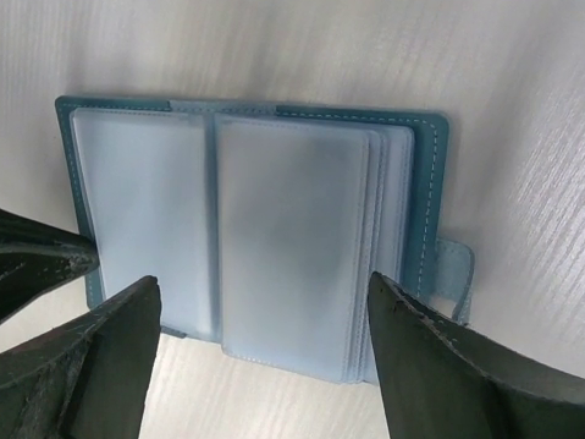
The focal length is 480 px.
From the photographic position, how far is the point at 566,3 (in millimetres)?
132

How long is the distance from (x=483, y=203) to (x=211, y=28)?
11.1 centimetres

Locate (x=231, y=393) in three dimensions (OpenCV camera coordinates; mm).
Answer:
(-28, 80, 218)

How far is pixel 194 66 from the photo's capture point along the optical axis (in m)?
0.18

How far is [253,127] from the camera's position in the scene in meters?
0.17

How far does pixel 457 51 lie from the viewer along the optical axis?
0.474 ft

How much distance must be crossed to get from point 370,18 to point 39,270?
160 mm

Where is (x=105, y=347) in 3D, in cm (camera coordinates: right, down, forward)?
(-3.8, 2.6, 9.5)

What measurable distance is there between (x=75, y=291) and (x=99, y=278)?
0.03m

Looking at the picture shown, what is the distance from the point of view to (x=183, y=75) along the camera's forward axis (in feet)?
0.59

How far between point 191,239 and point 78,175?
6.0cm

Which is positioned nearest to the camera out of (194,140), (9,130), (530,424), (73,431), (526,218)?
(530,424)

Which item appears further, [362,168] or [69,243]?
[69,243]

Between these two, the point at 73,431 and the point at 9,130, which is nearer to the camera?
the point at 73,431

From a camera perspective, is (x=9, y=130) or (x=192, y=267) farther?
(x=9, y=130)

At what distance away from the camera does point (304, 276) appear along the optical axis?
175mm

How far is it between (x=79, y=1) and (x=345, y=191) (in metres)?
0.13

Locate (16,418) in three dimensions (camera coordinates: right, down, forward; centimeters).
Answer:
(-3.7, 2.7, 6.2)

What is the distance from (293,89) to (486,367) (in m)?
0.11

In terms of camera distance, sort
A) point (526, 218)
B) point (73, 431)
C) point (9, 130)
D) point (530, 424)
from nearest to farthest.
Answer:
1. point (530, 424)
2. point (73, 431)
3. point (526, 218)
4. point (9, 130)

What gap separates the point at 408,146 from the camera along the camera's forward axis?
0.497 feet

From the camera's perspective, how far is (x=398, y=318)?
0.12 meters

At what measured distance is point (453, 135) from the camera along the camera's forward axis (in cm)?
15.1
